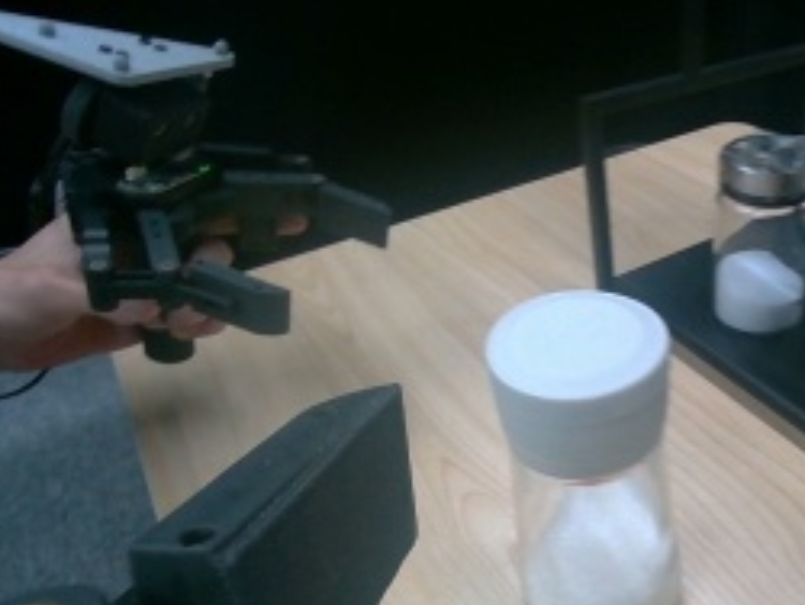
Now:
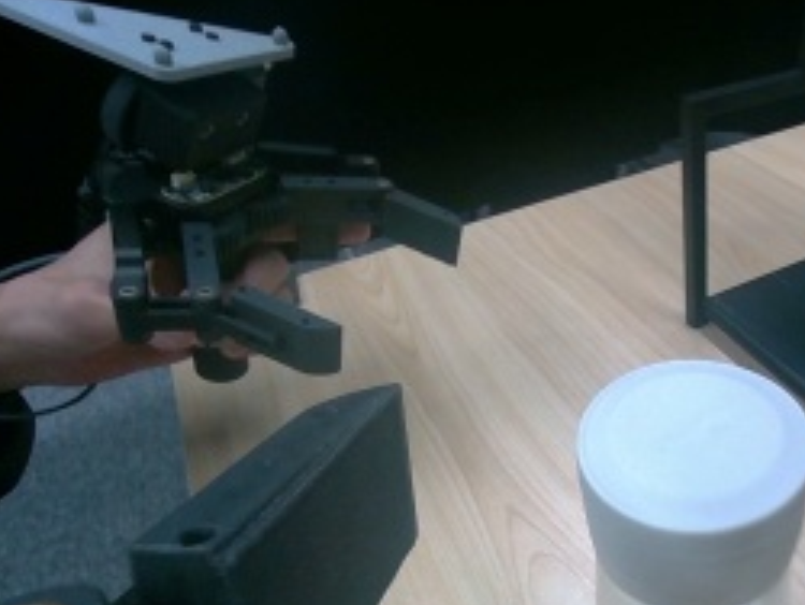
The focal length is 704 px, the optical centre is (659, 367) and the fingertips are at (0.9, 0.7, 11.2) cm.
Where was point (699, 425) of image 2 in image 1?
[579, 330]
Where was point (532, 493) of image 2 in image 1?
[463, 446]
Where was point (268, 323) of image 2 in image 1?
[225, 289]
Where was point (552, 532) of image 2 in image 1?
[481, 476]
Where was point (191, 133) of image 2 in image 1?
[145, 131]
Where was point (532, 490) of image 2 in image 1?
[463, 444]
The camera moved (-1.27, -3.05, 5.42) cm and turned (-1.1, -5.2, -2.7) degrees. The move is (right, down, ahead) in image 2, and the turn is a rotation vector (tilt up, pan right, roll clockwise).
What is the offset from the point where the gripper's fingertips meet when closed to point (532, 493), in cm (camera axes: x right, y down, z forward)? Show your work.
Same point in image 1: (463, 446)
Lens distortion: small
With the camera's turn undone = (463, 446) rotated by (1.1, 5.2, 2.7) degrees = (528, 423)
Parallax in y = 423 - 493 = -70 px
Pixels from centre = 423 - 367 = 56 px
Depth = (focal length * move down - pixels from centre * move ahead) / parallax = (704 * (-3.05) - 56 * 5.42) / (-70) = (-2147.2 - 303.52) / (-70) = -2450.72 / (-70) = 35.0 cm
Right of the camera = (x - centre x) * depth / focal length = (532 - 659) * 35.0 / 704 = -6.3 cm
Down from the camera = (y - centre y) * depth / focal length = (493 - 367) * 35.0 / 704 = 6.3 cm
Offset = (right, down, depth) - fingertips = (-6.3, 6.3, 35.0) - (0.9, 0.7, 11.2) = (-7.2, 5.6, 23.8) cm
Between the fingers? no
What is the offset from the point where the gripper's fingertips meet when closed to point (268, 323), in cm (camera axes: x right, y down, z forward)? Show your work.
Same point in image 1: (225, 289)
Lens distortion: small
With the camera's turn undone = (225, 289) rotated by (1.1, 5.2, 2.7) degrees = (312, 261)
Parallax in y = 261 - 323 = -62 px
Pixels from centre = 261 - 367 = -106 px
Depth = (focal length * move down - pixels from centre * move ahead) / parallax = (704 * (-3.05) - (-106) * 5.42) / (-62) = (-2147.2 - (-574.52)) / (-62) = -1572.68 / (-62) = 25.4 cm
Right of the camera = (x - centre x) * depth / focal length = (268 - 659) * 25.4 / 704 = -14.1 cm
Down from the camera = (y - centre y) * depth / focal length = (323 - 367) * 25.4 / 704 = -1.6 cm
Offset = (right, down, depth) - fingertips = (-14.1, -1.6, 25.4) - (0.9, 0.7, 11.2) = (-15.0, -2.3, 14.2) cm
Between the fingers? no
